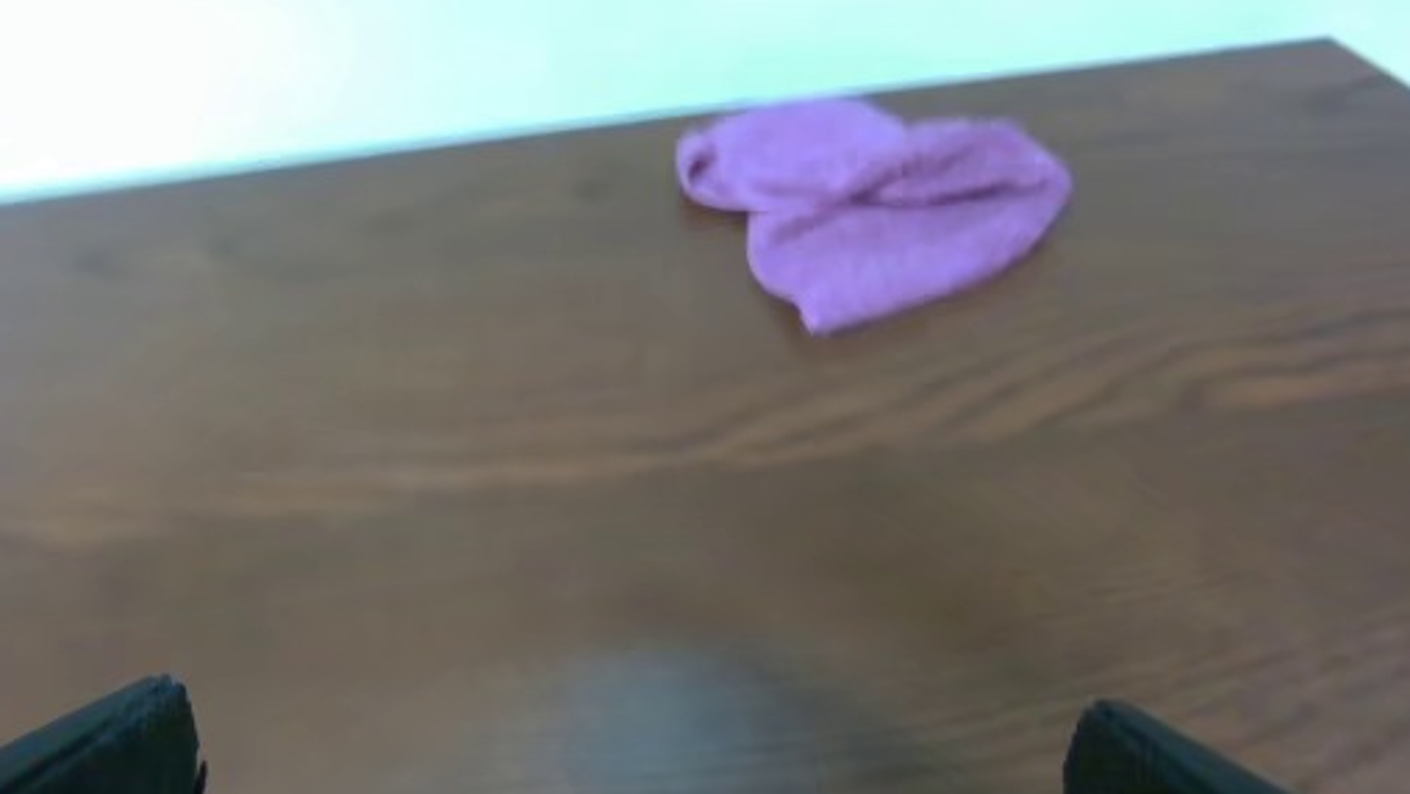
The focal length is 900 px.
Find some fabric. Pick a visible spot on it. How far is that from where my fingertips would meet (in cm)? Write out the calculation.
Where the fingertips would meet: at (625, 765), depth ~ 9.5 cm
Fabric: at (897, 206), depth ~ 52.1 cm
Ahead = object depth - fingertip depth = 52.1 - 9.5 = 42.6 cm
Right of the fingertips ~ 15.7 cm
Down from the fingertips ~ -16.7 cm
Straight-line distance = sqrt(ahead**2 + right**2 + down**2) = sqrt(42.6**2 + 15.7**2 + (-16.7)**2) = 48.4 cm
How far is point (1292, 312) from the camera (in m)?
0.443
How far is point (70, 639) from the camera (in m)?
0.372
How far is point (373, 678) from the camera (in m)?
0.347
